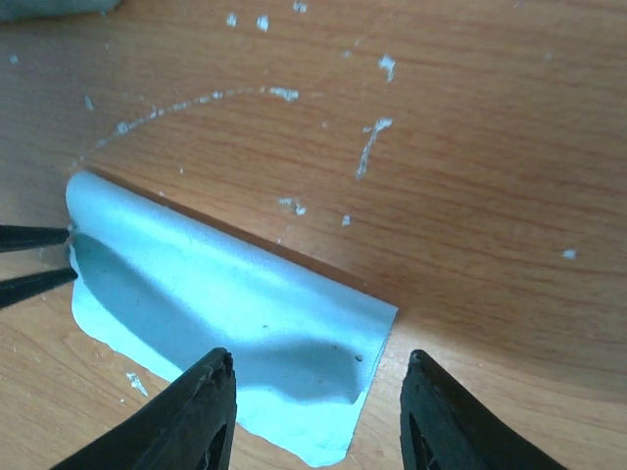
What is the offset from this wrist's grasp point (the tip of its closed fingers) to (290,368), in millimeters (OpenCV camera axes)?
(-10, 17, 44)

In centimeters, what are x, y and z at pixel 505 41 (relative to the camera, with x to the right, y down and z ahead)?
(5.2, -5.2, 10.4)

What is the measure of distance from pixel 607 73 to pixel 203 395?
12.2 cm

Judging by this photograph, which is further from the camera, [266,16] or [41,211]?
[41,211]

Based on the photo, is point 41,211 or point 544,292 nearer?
point 544,292

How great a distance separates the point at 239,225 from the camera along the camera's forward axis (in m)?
0.141

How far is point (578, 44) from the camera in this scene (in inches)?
3.86

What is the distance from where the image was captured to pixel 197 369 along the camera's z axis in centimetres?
7.8

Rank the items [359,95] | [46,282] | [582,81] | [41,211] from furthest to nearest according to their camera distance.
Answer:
[41,211], [46,282], [359,95], [582,81]

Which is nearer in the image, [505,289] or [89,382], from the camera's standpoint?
[505,289]

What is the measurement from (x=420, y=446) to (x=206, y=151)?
0.116 metres

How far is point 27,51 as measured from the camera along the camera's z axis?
0.167 m

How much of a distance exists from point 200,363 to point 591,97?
0.117 metres

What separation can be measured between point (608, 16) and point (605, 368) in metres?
0.093

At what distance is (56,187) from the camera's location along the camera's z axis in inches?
6.79

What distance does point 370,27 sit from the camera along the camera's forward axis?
4.55 inches

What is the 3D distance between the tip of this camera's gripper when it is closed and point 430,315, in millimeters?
44

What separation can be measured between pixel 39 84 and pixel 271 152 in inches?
4.66

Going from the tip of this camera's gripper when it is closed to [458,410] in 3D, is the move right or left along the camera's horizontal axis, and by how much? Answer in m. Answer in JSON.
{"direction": "right", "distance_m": 0.023}

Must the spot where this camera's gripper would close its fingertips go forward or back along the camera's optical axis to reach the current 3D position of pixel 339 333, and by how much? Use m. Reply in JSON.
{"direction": "forward", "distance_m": 0.034}

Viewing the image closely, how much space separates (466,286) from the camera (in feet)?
0.380

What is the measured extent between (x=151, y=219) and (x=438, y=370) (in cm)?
12.0

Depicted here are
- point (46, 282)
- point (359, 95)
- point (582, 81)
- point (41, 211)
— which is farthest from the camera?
point (41, 211)

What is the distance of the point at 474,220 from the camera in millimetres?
113

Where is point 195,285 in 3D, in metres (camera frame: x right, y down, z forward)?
(-0.046, 0.020, 0.150)

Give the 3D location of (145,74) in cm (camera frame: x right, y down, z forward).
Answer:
(-6.5, -6.1, 14.7)

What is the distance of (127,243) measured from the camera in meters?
0.159
